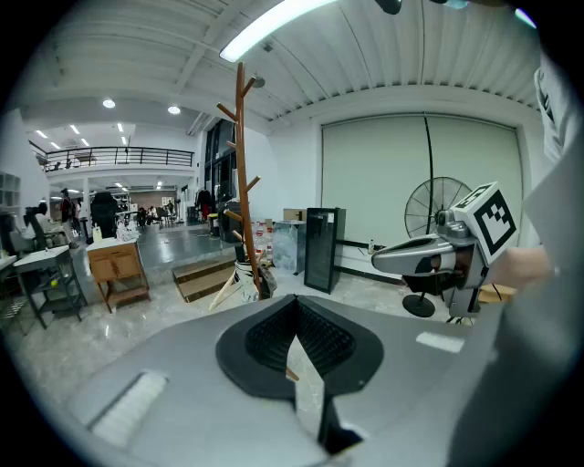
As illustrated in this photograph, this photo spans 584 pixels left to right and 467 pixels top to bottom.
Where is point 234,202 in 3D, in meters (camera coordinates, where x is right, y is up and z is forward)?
(-1.180, 0.564, 2.542)

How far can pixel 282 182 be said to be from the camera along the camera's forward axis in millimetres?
2563

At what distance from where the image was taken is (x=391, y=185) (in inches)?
66.14

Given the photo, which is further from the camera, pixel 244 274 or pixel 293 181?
pixel 293 181

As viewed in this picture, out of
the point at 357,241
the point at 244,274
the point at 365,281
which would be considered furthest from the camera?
the point at 357,241

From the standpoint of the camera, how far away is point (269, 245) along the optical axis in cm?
234.0

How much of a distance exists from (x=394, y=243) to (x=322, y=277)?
119.2 centimetres

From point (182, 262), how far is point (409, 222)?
118.59 inches

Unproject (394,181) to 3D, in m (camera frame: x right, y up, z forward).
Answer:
(1.429, 0.697, 1.650)

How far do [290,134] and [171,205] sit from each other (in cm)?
651.1

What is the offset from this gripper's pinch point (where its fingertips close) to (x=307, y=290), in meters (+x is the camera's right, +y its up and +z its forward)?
(0.167, -0.715, 1.567)

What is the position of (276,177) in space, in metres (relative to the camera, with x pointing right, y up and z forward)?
(-0.345, 1.064, 2.623)

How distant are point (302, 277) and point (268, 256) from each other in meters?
0.71

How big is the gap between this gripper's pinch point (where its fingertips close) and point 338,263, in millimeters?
1691

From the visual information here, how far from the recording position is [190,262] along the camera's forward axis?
70.96 inches

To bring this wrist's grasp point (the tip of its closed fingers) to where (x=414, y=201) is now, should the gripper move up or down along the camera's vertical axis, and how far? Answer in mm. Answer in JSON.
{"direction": "up", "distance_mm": 365}

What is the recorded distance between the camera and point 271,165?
2671mm

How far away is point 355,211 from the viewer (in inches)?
80.38

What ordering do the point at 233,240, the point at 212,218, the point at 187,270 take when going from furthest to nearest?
the point at 212,218 → the point at 233,240 → the point at 187,270

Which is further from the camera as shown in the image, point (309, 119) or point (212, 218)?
point (212, 218)

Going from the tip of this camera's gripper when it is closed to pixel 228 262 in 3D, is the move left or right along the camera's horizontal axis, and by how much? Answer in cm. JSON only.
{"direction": "left", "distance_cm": 102.3}

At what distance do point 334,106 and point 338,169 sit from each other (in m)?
1.05

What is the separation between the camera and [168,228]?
4.07 metres

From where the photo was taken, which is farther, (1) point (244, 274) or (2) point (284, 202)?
(2) point (284, 202)

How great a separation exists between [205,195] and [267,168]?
3.48 meters

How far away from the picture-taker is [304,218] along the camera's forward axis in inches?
92.70

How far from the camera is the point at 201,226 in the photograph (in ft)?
14.14
